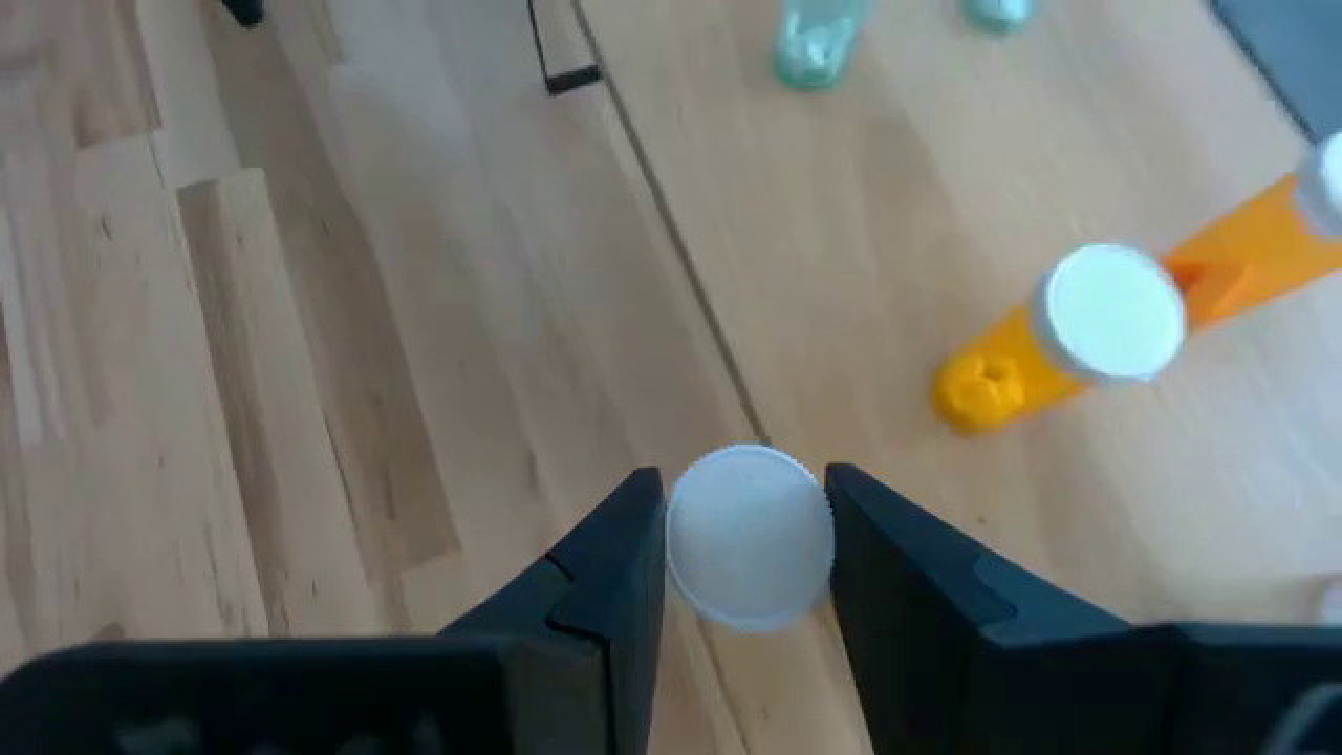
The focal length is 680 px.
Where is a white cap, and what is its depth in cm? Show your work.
Position in the image: (747, 510)
Edge pixels: (750, 445), (750, 632)
Span in the image = 632 - 445 = 187 px
Physical span: about 2.7 cm
Depth = focal length * physical span / span in the image = 680 * 2.7 / 187 = 9.8 cm
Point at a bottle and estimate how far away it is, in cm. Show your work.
Position in the image: (818, 74)
Edge pixels: (776, 45), (854, 45)
Span in the image = 854 - 776 = 78 px
Physical span: about 2.3 cm
Depth = focal length * physical span / span in the image = 680 * 2.3 / 78 = 20.1 cm
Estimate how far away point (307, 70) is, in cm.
37.6
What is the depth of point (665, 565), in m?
0.10
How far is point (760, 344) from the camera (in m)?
0.18
